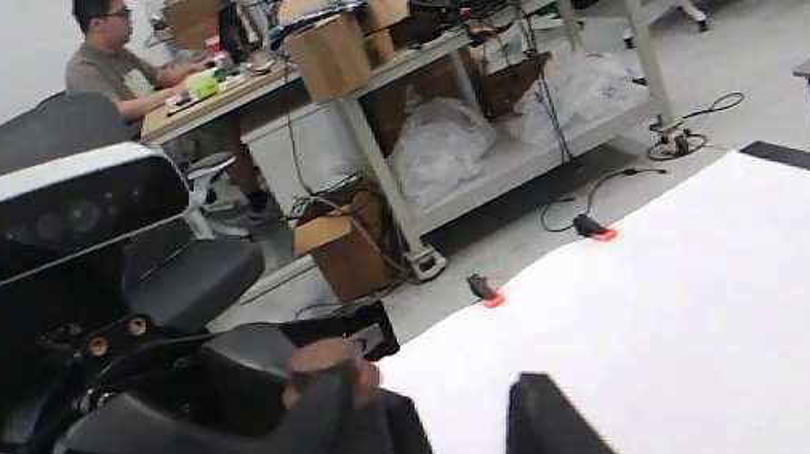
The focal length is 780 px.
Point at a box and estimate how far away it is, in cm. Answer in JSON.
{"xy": [328, 51], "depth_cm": 242.9}
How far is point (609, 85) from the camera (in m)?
2.901
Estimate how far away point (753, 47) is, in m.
3.479
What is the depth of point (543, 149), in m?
2.871
